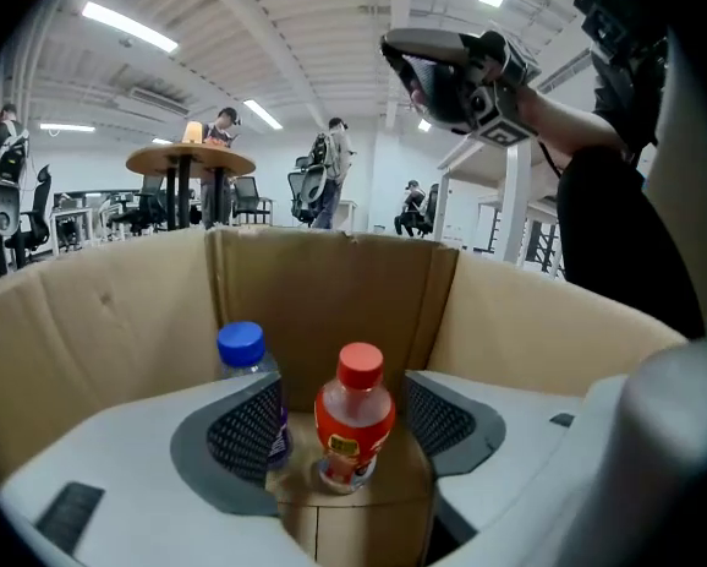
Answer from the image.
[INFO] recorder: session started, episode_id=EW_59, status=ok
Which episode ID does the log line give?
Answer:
EW_59
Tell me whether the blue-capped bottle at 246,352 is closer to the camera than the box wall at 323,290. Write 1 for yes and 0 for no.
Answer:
1
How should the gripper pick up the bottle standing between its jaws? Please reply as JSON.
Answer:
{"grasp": "close both jaws evenly around the sides of the bottle", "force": "gentle, so the bottle isn't squashed", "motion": "lift straight up and clear of the cardboard sides"}
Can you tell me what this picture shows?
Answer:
A gripper reaches into an open cardboard box holding two capped bottles, with people, chairs and tables in a bright office-like room behind it.
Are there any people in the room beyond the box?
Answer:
Yes, several people can be seen in the room in the background.
